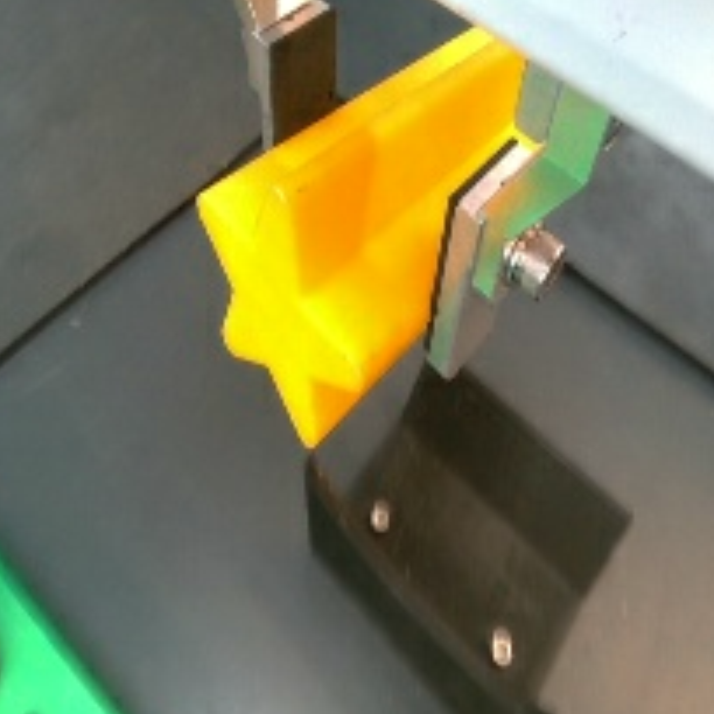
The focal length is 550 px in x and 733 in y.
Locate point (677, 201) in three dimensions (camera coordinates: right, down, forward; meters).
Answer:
(0.200, -0.073, 0.349)

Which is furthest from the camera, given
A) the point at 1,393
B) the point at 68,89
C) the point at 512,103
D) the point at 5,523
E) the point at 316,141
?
the point at 68,89

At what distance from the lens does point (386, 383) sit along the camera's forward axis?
34.2 centimetres

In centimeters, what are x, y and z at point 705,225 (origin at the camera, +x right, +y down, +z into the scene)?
(21.3, -6.0, 34.3)

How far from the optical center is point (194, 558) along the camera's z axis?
11.38 inches

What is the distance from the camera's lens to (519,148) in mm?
114

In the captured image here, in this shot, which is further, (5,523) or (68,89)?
(68,89)

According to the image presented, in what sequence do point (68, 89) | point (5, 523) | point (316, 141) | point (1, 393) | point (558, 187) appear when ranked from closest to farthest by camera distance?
point (558, 187)
point (316, 141)
point (5, 523)
point (1, 393)
point (68, 89)

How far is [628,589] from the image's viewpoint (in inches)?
11.38

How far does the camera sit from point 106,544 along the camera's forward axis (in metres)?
0.29

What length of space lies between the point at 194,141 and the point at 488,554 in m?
0.30

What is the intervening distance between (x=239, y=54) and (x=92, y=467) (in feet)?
0.84

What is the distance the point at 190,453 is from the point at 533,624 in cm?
19.8

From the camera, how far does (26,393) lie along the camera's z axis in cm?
33.1

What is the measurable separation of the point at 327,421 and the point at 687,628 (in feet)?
0.79

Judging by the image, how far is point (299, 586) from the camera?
0.933 feet

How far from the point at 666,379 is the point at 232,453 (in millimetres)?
271

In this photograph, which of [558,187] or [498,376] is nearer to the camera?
[558,187]

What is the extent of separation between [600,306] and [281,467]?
0.746ft

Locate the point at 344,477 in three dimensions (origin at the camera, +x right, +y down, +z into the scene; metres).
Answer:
(-0.007, 0.052, 0.313)

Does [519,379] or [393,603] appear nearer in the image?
[393,603]

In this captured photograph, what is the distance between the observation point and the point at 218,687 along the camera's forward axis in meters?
0.26

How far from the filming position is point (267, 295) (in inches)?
5.23
